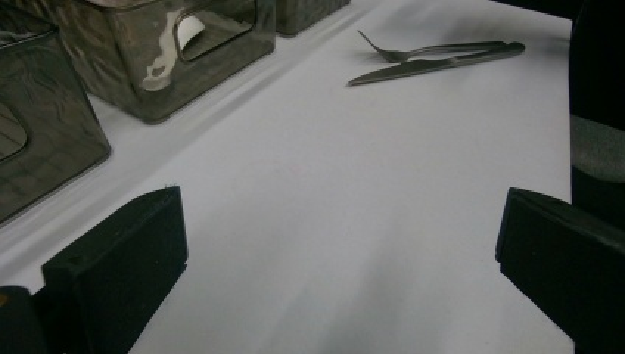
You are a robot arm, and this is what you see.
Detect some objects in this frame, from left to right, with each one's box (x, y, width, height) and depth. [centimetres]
- transparent gray plastic bin: [0, 3, 109, 221]; 16.2 cm
- transparent gray plastic bin: [0, 0, 276, 124]; 19.4 cm
- metal knife: [348, 43, 177, 43]; 34.6 cm
- metal fork: [358, 31, 148, 32]; 31.8 cm

